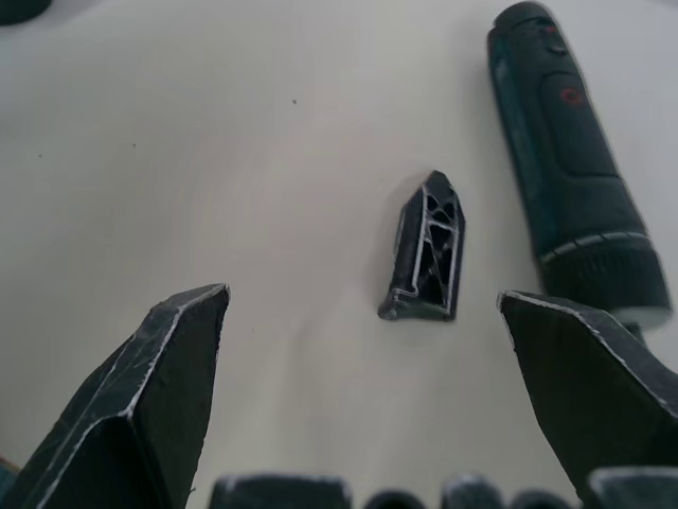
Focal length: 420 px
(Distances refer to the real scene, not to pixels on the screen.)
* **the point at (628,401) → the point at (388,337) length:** 10 cm
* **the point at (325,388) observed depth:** 15 cm
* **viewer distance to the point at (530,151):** 18 cm
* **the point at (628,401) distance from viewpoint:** 6 cm
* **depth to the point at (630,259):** 15 cm
